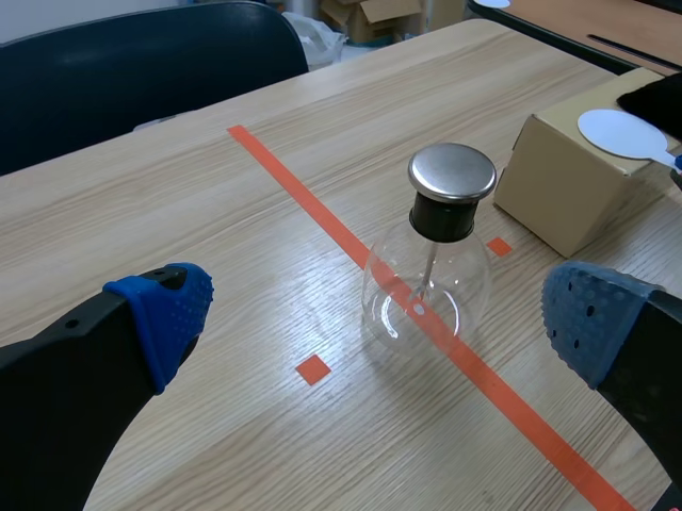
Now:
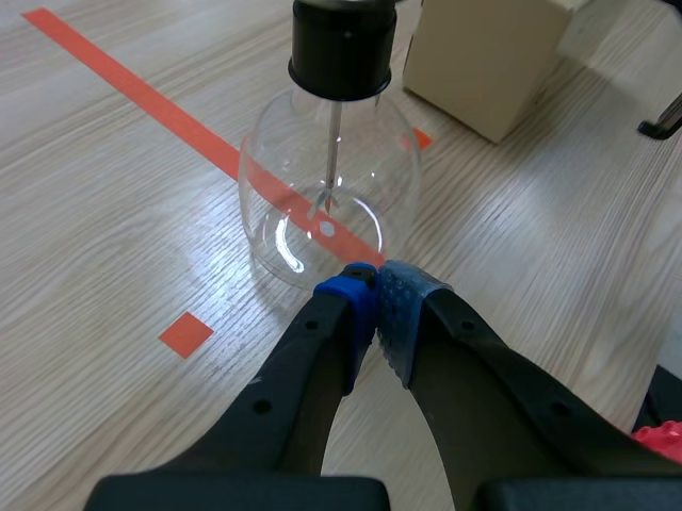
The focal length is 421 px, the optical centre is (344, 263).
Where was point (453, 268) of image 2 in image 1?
[512, 355]
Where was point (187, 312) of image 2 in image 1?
[315, 354]
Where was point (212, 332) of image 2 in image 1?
[330, 371]
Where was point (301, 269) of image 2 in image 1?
[395, 337]
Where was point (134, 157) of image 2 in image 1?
[291, 238]
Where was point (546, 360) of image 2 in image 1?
[579, 441]
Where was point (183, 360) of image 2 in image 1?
[309, 386]
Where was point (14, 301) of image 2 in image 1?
[210, 328]
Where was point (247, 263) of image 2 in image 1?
[359, 326]
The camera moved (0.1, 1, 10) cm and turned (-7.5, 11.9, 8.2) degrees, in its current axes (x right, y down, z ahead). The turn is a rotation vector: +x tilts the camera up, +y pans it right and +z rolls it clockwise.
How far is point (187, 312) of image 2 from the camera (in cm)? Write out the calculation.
Same point in image 1: (315, 354)
Lens distortion: small
With the camera's turn undone = (315, 354) rotated by (7.5, -11.9, -8.2) degrees = (236, 309)
Disparity in x = 236 - 187 = 49 px
Pixels from centre = 236 - 344 = -108 px
Depth = (focal length * move right - pixels from centre * move ahead) / disparity = (421 * 0.1 - (-108) * 10) / 49 = (42.1 - (-1080)) / 49 = 1122.1 / 49 = 22.9 cm
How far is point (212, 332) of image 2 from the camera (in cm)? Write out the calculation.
Same point in image 1: (330, 371)
Lens distortion: small
With the camera's turn undone = (330, 371) rotated by (7.5, -11.9, -8.2) degrees = (254, 323)
Disparity in x = 254 - 212 = 42 px
Pixels from centre = 254 - 344 = -90 px
Depth = (focal length * move right - pixels from centre * move ahead) / disparity = (421 * 0.1 - (-90) * 10) / 42 = (42.1 - (-900)) / 42 = 942.1 / 42 = 22.4 cm
